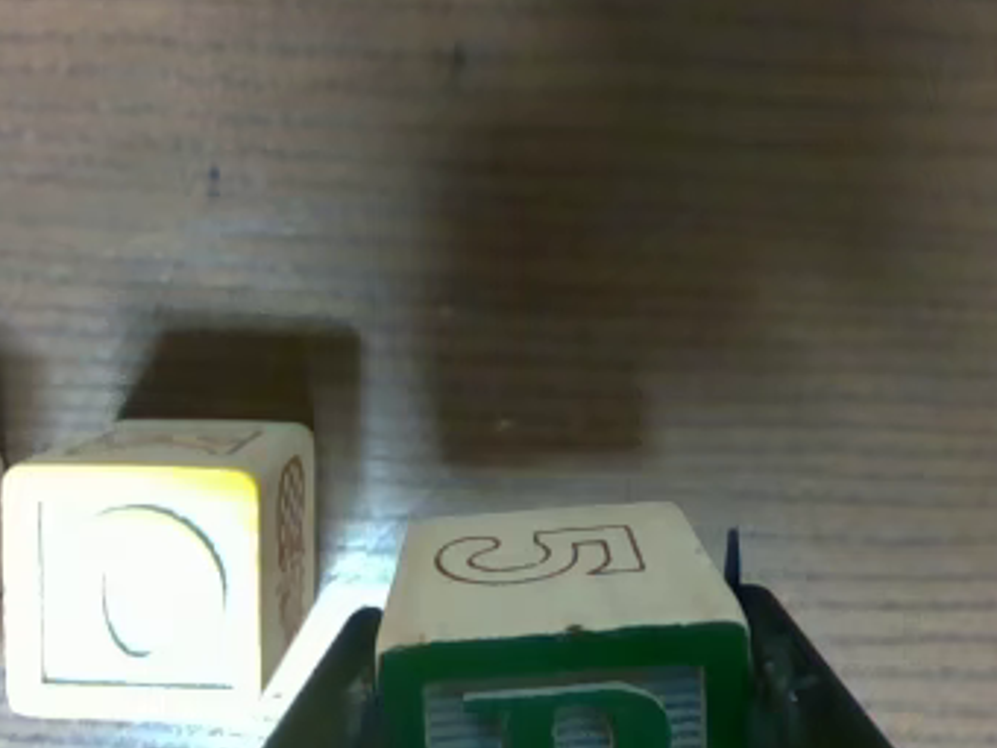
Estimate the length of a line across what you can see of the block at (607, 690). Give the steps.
Physical size ~ 2.8 cm
Edge pixels: (382, 690), (749, 690)
Apparent size = 749 - 382 = 367 px
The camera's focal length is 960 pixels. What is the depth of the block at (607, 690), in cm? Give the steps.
Depth = focal length * physical size / apparent size = 960 * 2.8 / 367 = 7.3 cm
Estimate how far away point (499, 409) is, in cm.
13.8
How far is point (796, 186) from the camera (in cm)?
13.7
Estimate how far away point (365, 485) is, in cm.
13.9
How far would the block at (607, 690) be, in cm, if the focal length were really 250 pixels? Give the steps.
Depth = focal length * physical size / apparent size = 250 * 2.8 / 367 = 1.9 cm
